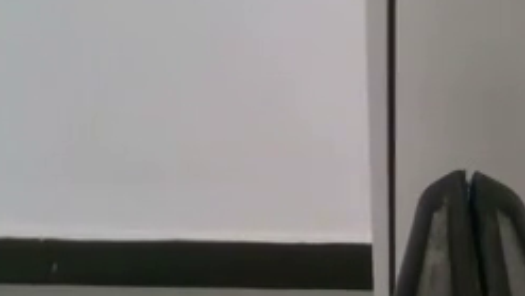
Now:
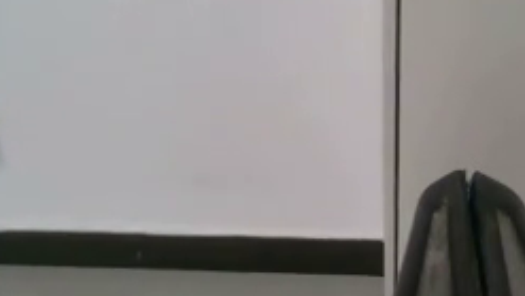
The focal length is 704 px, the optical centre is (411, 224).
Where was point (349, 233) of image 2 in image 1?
[329, 236]
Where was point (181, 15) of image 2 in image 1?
out of view
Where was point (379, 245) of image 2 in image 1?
[366, 250]
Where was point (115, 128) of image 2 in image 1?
[0, 94]
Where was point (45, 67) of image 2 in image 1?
out of view
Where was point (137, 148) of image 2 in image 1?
[33, 121]
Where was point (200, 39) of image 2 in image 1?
out of view
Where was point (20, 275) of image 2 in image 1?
out of view
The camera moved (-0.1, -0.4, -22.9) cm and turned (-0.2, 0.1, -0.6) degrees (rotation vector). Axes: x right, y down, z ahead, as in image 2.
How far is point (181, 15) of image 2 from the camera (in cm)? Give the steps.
Same point in image 1: out of view, so can't triangulate
Depth ≈ 71.6 cm
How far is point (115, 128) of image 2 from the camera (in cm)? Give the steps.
Same point in image 1: (0, 94)
Lens distortion: small
With the camera's turn undone = (0, 94) rotated by (0.2, -0.1, 0.6) degrees = (-1, 87)
Shift in x = -1 - 115 = -116 px
Pixels from centre = -1 - 411 = -412 px
Depth = (focal length × move right - pixels from centre × move ahead) / shift = (704 × (-0.1) - (-412) × (-22.9)) / (-116) = (-70.4 - 9434.8) / (-116) = -9505.2 / (-116) = 81.9 cm
